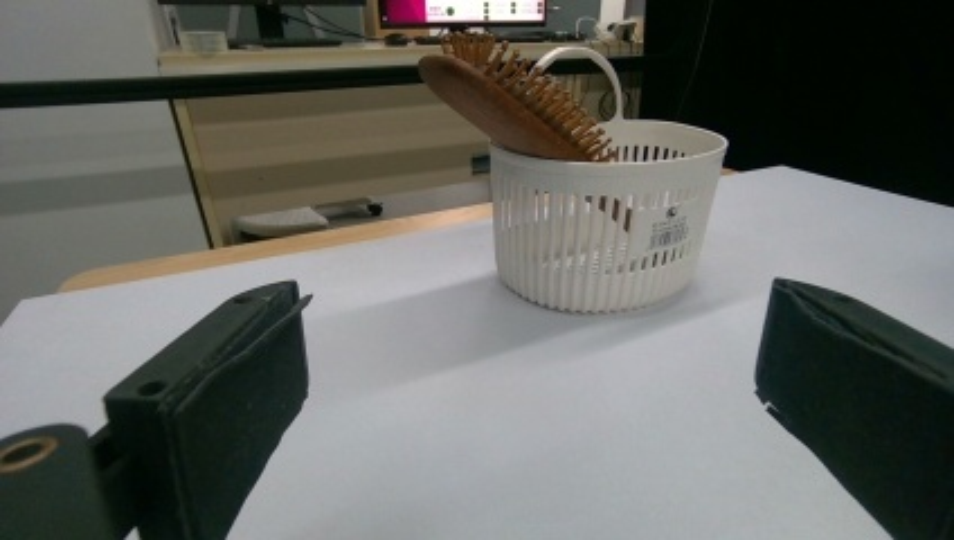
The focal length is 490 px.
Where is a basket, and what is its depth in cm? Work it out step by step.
Location: (601, 223)
Edges: (490, 159), (706, 213)
Size in pixels = √((706 − 490)² + (213 − 159)²) = 223 px
Actual size ≈ 14.0 cm
Distance from the camera = focal length × actual size ÷ size in pixels = 490 × 14.0 ÷ 223 = 30.8 cm
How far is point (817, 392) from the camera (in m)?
0.078
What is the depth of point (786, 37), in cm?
133.9
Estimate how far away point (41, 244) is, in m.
1.168
